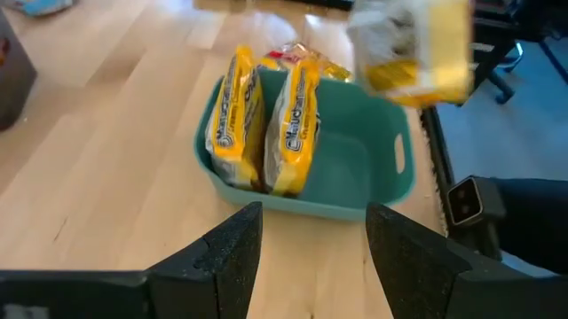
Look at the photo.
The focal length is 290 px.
What is the Euclidean distance between the surface at x=212, y=176 and the surface at x=527, y=174?
Roughly 1775 millimetres in a straight line.
How far off is the surface at x=289, y=228 from the surface at x=192, y=279?
I'd say 264 millimetres.
Which one is more in the foreground, the surface at x=527, y=174 or the surface at x=289, y=228?
Pretty sure it's the surface at x=289, y=228.
how far away is the surface at x=212, y=176 from the camera in this shot
Roughly 258 millimetres from the viewpoint.
depth of the surface at x=163, y=200
308 millimetres or so.
